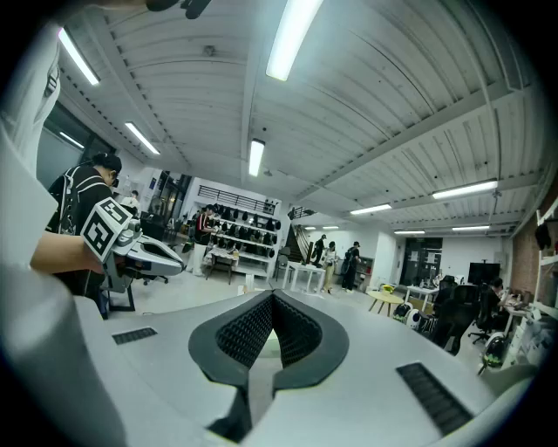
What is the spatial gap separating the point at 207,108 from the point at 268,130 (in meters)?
1.02

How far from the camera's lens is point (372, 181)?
2405 millimetres

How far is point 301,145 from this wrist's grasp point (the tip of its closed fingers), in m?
2.45

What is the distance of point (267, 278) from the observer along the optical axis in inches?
144.32

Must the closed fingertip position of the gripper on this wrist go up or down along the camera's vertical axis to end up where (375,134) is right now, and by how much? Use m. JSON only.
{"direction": "up", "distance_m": 1.300}

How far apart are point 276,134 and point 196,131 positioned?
1.58 metres

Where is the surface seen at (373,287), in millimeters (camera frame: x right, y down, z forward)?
(3497, 2278, 3870)

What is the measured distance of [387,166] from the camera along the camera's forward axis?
1826 mm

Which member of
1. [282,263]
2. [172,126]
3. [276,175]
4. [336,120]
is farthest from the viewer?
[282,263]

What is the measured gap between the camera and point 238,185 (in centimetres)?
408.5

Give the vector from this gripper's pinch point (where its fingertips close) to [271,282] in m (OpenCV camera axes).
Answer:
(-0.141, 1.600, 3.483)

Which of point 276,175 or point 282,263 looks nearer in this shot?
point 276,175

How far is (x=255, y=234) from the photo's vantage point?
3635 mm

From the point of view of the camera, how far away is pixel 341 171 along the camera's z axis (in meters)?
2.36

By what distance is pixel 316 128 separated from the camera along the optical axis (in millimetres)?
1626

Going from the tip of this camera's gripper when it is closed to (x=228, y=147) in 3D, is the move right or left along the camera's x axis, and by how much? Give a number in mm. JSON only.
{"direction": "left", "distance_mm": 996}

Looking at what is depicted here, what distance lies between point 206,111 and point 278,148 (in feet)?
4.61

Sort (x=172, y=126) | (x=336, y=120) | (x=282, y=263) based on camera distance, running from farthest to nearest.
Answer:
(x=282, y=263), (x=172, y=126), (x=336, y=120)

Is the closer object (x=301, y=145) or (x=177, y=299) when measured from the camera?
(x=177, y=299)

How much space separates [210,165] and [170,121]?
1723mm

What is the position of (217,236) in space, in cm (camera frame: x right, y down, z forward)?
(-156.2, 30.5, 330.2)

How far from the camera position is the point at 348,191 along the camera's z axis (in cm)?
319.3

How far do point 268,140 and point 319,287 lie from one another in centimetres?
340.4

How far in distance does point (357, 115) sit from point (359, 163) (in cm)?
86.6

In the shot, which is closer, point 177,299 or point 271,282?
point 177,299

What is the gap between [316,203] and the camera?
4.59m

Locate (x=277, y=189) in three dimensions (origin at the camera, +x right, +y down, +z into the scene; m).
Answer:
(0.030, -1.181, 4.289)
